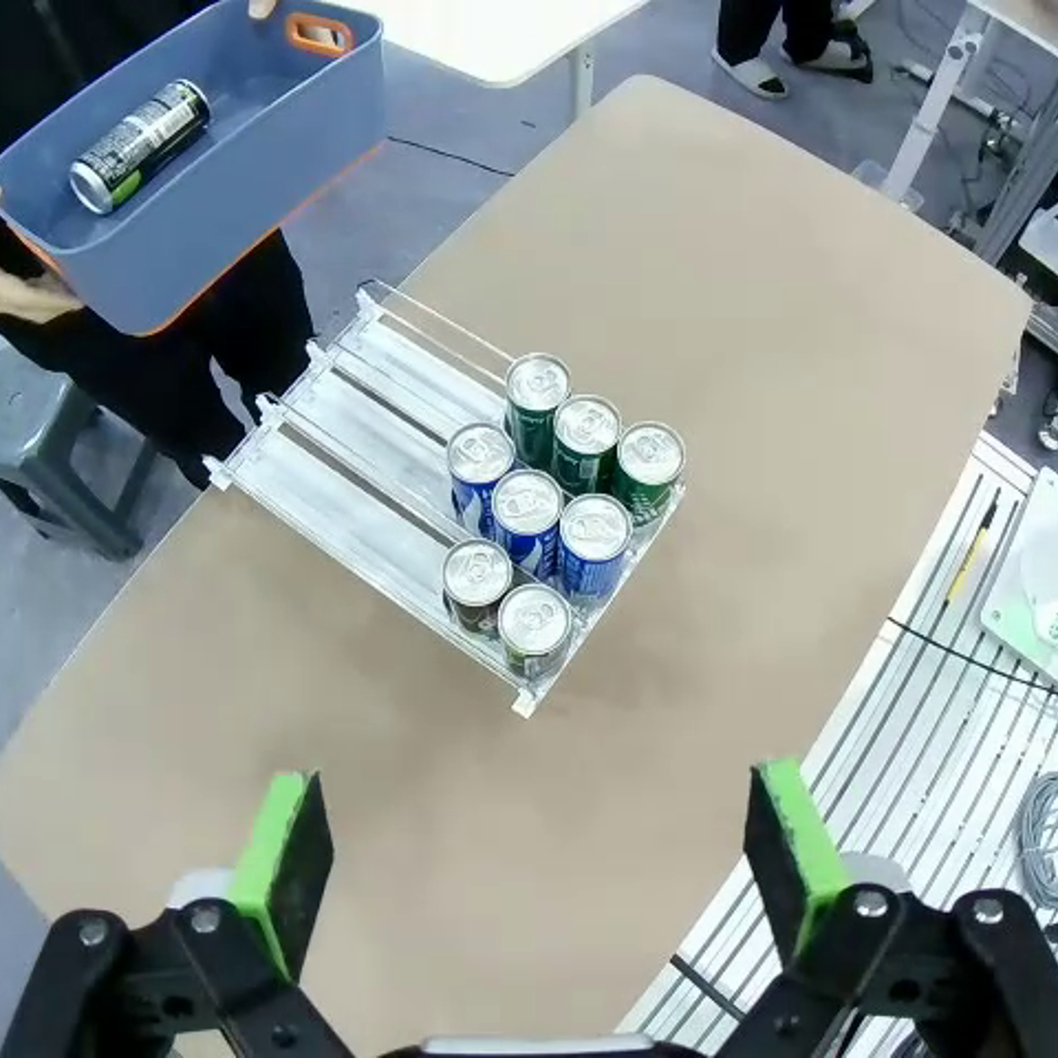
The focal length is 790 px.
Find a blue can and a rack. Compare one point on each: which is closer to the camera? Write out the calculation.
Blue can: pixel (527, 501), depth: about 57.0 cm
Rack: pixel (342, 461), depth: about 73.3 cm
Depths: 57.0 < 73.3
Answer: blue can
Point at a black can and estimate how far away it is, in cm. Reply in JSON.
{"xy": [150, 137], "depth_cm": 48.7}
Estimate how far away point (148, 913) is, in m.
0.591
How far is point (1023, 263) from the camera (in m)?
1.679
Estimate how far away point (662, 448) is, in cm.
58.5
